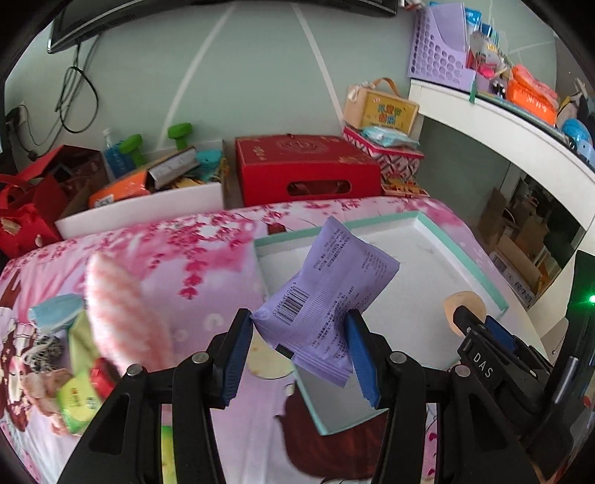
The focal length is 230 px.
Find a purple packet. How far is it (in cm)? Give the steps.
Position in the image: (344, 273)
Edge pixels: (291, 360), (370, 244)
Apparent span = sqrt((370 - 291)^2 + (360 - 244)^2) = 140 px
Physical span ≈ 7.4 cm
Depth = focal length * physical span / apparent span = 230 * 7.4 / 140 = 12.2 cm
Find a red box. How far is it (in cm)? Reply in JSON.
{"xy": [279, 167], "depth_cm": 44.7}
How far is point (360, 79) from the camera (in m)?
0.55
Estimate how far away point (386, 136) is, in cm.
51.0
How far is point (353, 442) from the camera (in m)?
0.15
